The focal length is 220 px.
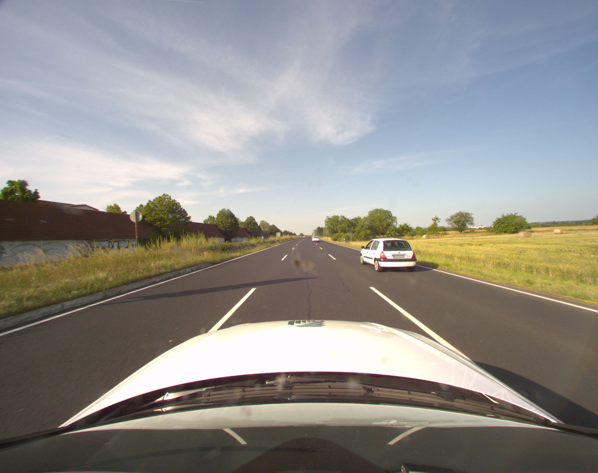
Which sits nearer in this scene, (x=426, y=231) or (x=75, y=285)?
(x=75, y=285)

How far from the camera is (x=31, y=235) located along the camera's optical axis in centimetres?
2243

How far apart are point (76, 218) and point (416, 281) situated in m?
39.0

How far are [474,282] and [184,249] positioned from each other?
47.1 ft

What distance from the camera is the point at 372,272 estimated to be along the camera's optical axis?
919cm

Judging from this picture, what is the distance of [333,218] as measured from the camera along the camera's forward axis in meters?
79.2

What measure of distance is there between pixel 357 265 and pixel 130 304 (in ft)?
30.6

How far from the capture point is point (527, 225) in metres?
71.1

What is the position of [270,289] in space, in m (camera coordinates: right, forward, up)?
(-0.98, 6.65, -1.57)

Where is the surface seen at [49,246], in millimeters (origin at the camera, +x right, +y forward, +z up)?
(-27053, 23862, -1205)

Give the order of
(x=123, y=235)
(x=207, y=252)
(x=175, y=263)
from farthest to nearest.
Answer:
(x=123, y=235), (x=207, y=252), (x=175, y=263)

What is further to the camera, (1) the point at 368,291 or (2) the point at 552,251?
(2) the point at 552,251

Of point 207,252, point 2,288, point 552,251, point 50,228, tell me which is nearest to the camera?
point 2,288

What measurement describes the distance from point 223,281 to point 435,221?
80015mm

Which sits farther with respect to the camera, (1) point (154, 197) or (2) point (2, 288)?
(1) point (154, 197)

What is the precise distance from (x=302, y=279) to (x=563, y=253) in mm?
17102

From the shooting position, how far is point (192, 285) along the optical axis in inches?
288

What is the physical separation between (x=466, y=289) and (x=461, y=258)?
9.96m

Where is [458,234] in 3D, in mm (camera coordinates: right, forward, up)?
(51185, 73458, 194)

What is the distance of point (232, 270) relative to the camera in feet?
35.0

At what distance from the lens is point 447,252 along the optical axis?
16.1 metres

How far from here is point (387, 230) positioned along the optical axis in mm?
68624

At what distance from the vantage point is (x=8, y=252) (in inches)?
811
